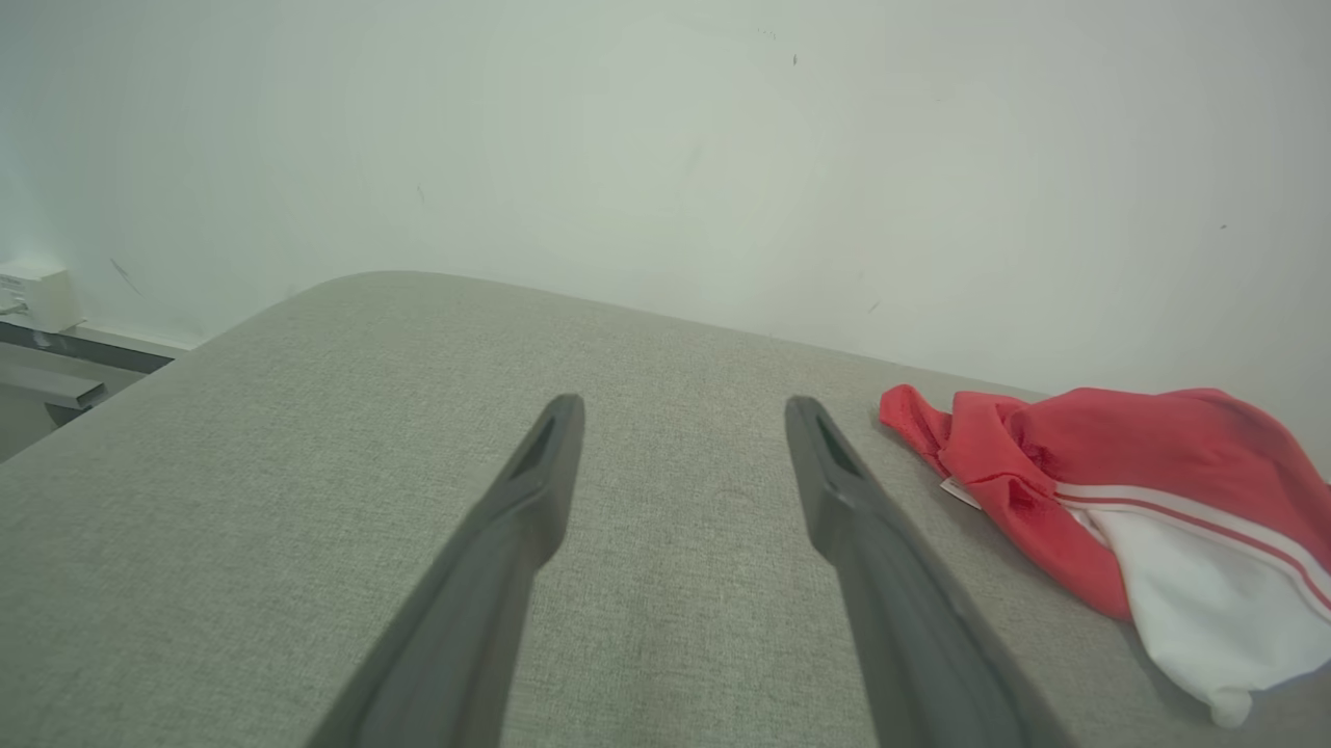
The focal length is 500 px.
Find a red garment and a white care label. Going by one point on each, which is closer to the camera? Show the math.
Red garment: pixel (1180, 455), depth ~ 23.8 cm
White care label: pixel (954, 489), depth ~ 30.0 cm
Compare the depths: 23.8 < 30.0
Closer: red garment
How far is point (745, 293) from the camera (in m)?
0.64
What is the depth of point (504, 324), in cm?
39.0
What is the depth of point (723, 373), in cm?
37.5
